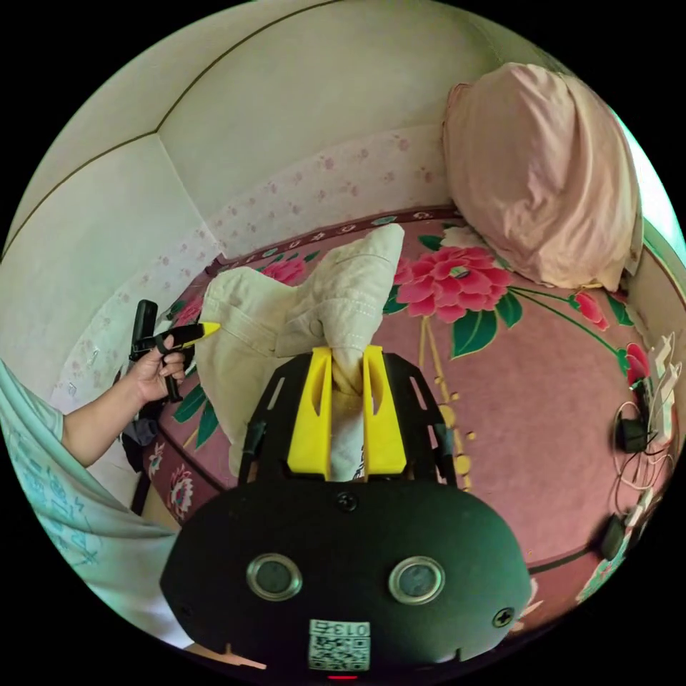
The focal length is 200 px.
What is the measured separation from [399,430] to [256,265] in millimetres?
1709

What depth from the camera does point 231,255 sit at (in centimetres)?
196.4

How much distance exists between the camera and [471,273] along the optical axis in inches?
23.61

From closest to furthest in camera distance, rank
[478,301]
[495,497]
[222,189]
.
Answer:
[495,497] < [478,301] < [222,189]

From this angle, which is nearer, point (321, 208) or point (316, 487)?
point (316, 487)

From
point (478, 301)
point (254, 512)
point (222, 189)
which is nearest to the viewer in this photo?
point (254, 512)

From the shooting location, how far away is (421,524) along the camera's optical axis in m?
0.038

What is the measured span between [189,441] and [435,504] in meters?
0.747

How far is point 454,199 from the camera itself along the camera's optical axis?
88.8 cm

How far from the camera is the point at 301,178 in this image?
1.224 metres

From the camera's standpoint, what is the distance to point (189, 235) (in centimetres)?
156.1

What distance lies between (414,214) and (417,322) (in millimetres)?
1026

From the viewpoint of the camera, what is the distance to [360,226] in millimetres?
1234

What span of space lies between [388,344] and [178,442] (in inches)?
30.57

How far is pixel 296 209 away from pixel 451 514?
1.921 meters

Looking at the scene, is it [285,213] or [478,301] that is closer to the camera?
[478,301]

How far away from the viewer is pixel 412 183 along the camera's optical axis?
107.8 cm

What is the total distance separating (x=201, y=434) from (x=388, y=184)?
173.8 cm

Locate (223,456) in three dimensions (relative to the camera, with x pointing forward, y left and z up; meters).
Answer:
(0.431, 0.322, -0.284)

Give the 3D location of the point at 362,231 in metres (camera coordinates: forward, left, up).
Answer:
(1.150, -0.110, 0.742)

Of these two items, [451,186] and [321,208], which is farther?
[321,208]

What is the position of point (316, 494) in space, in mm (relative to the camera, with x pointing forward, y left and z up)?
(47, 8, -40)

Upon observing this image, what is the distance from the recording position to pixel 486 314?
1.547ft
